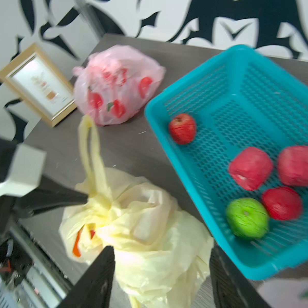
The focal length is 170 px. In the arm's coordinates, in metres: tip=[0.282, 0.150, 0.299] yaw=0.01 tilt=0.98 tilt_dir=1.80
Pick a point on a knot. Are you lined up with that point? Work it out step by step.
Knot: at (98, 202)
Spot straight below the gripper: (210, 252)
Offset right in the image ≈ -0.139 m
Offset up in the image ≈ 0.057 m
Image right, in the arm's axes = (cos(yaw), sin(yaw)) = (cos(0.01), sin(0.01)) = (1.000, 0.010)
Image up, in the arm's axes = (-sin(yaw), cos(yaw)) = (-0.010, 1.000)
Move = offset right × image right + offset up × image up = -0.139 × (1.000, 0.010) + 0.057 × (-0.010, 1.000) = (-0.140, 0.056) m
Target = tip + move = (0.282, 0.150) + (-0.140, 0.056) = (0.142, 0.206) m
Distance to move = √((-0.140)² + 0.056²) = 0.151 m
Lined up (within 0.02 m)? 0.151 ≥ 0.02, so no
